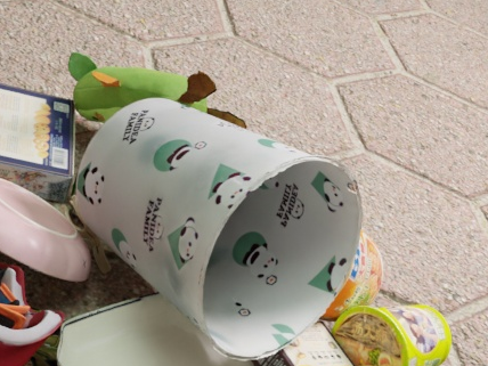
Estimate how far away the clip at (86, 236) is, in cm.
125.4
